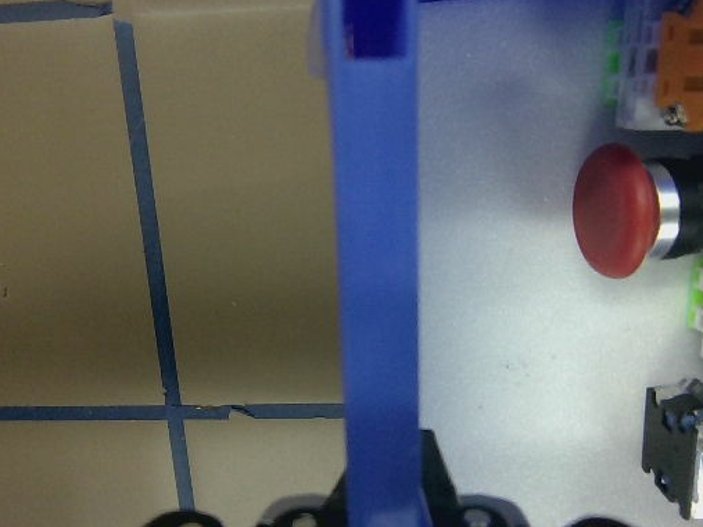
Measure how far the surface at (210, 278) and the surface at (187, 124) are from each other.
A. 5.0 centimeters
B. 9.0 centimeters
B
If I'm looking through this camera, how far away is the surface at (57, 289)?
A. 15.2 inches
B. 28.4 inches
A
